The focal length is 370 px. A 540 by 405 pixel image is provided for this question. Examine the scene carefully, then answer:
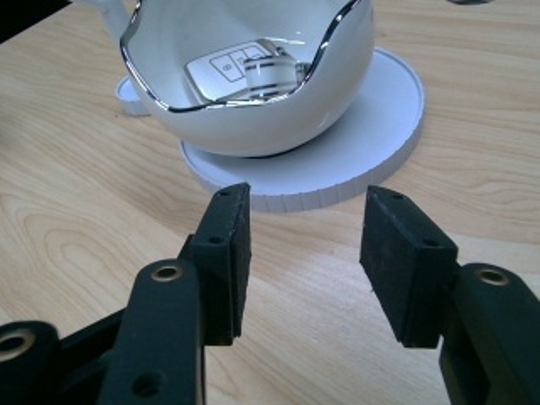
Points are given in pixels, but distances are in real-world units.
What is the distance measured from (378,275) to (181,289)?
0.169 feet

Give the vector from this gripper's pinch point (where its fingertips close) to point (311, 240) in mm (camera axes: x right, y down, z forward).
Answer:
(11, 14, 84)

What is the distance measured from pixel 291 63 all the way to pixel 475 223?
120 mm

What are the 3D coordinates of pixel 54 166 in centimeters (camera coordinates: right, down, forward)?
(-17.1, -2.9, 29.4)

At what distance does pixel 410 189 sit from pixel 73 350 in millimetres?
182

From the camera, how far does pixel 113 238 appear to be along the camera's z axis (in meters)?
0.230

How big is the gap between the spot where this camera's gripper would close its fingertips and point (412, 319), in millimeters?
43

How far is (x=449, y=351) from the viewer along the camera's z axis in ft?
0.234

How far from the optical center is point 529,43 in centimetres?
26.5

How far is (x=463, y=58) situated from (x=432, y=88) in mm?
43

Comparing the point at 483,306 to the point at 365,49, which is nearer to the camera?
the point at 483,306

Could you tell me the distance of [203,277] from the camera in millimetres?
76

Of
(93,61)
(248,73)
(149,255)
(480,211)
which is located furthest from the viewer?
(93,61)

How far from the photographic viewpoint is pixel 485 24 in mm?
291

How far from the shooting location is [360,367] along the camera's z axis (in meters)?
0.152

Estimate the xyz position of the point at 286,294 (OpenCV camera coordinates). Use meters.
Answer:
(0.008, 0.045, 0.180)

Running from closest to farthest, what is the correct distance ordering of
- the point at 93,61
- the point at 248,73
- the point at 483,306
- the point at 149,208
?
the point at 483,306
the point at 248,73
the point at 149,208
the point at 93,61

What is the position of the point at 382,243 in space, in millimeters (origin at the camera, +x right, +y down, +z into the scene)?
(28, 10, 91)

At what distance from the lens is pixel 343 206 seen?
20.6cm

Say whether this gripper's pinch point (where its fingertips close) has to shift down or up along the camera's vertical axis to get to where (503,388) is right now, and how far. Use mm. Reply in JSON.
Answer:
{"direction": "down", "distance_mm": 20}

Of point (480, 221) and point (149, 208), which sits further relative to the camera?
point (149, 208)

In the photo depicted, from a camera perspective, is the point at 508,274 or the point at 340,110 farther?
the point at 340,110

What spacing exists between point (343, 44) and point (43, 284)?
213 millimetres

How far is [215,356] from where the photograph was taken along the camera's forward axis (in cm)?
16.8

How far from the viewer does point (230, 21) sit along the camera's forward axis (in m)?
0.252

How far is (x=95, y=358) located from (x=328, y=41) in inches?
5.72

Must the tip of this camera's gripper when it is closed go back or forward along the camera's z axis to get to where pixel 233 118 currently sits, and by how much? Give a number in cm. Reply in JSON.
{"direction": "forward", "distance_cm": 5.8}
